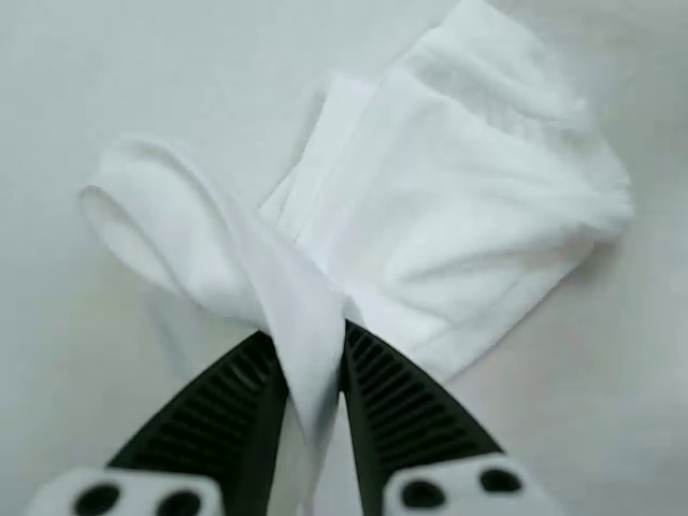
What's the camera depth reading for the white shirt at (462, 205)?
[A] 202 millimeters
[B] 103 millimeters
[A]
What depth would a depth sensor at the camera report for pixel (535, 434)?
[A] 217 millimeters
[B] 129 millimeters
[A]
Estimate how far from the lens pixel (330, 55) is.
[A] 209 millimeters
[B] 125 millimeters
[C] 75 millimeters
[A]
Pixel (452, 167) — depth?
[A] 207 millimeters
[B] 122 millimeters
[A]
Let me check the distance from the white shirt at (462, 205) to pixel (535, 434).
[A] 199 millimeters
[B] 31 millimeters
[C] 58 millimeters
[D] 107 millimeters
[D]
